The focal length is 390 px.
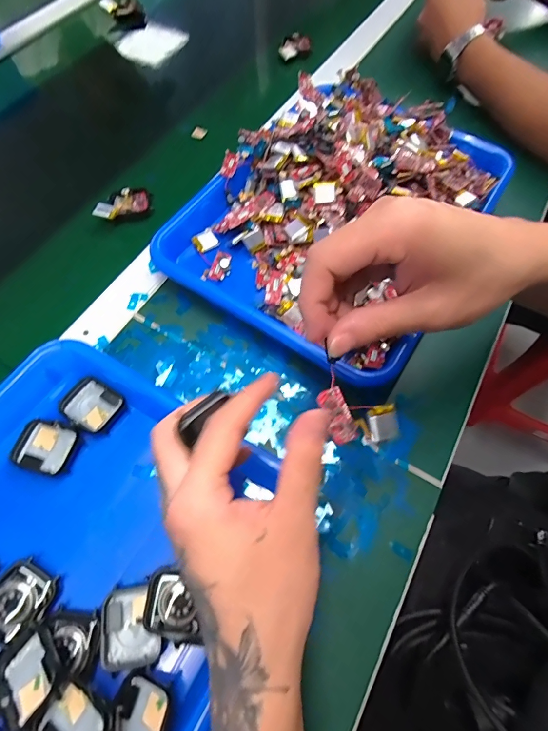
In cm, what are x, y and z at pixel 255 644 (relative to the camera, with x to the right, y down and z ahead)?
(-0.8, 11.8, 16.5)

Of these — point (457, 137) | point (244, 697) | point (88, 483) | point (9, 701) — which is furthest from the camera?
point (457, 137)

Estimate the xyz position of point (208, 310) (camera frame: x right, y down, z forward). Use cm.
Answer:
(-6.1, -5.1, 36.1)

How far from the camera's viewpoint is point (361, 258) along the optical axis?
0.187m

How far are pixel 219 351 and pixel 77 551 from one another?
183 millimetres

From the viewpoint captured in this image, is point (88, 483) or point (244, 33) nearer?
point (88, 483)

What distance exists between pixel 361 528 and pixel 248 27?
1.283m

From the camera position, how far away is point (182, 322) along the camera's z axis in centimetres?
35.7

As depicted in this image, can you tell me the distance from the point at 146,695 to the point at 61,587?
86 mm

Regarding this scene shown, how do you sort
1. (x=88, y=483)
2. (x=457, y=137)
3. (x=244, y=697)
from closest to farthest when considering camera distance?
1. (x=244, y=697)
2. (x=88, y=483)
3. (x=457, y=137)

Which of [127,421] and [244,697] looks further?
[127,421]

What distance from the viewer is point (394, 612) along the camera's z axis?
26.5 cm

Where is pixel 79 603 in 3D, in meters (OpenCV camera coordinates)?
(-0.128, 0.157, 0.257)

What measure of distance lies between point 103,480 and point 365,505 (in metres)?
0.200

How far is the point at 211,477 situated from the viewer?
0.592 ft

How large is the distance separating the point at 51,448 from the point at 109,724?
0.579ft

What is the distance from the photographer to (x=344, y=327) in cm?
20.7

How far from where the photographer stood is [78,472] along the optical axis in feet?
0.963

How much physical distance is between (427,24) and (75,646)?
2.453 ft

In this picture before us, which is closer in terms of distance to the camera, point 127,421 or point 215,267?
point 127,421

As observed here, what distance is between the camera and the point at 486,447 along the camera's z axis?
1.062m

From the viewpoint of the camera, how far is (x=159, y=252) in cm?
35.0

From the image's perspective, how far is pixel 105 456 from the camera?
0.991ft
